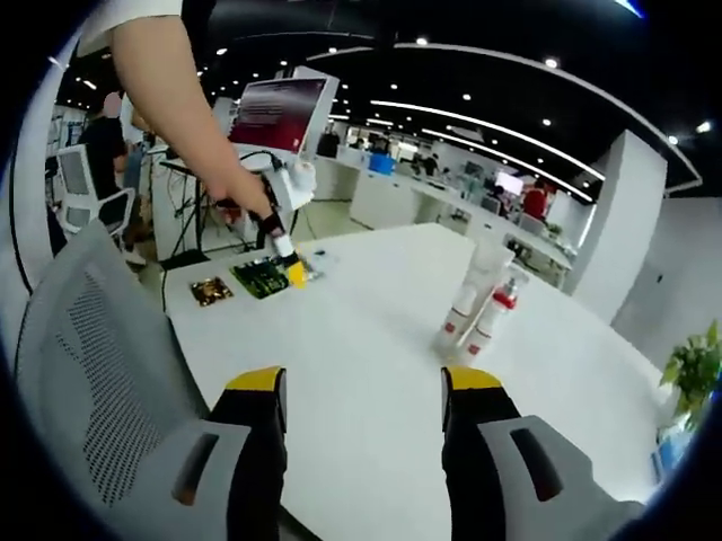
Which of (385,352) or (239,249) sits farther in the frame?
(239,249)

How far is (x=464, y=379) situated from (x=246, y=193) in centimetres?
31.7

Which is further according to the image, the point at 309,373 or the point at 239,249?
the point at 239,249

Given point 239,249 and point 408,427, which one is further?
point 239,249

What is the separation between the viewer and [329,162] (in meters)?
3.410

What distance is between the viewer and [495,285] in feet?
0.965

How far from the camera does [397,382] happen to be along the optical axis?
11.42 inches

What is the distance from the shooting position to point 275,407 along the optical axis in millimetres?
71

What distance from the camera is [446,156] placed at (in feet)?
15.948

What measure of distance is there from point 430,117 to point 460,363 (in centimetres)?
572.3

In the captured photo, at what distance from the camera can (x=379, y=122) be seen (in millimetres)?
4765

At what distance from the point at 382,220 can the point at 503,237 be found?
1521mm

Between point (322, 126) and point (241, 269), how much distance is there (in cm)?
449.9

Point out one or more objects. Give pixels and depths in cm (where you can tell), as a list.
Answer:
- sachet (263, 275): 40.5 cm
- white table (372, 339): 35.5 cm
- gold-brown packet (210, 292): 32.5 cm
- grey mesh chair (100, 372)

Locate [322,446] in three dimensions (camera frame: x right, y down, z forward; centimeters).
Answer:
(-4.2, 18.3, 18.8)

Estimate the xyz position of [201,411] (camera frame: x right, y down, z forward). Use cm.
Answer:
(-16.9, 15.3, 17.1)

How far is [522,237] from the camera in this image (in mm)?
2348

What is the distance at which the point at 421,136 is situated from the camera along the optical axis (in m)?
4.946
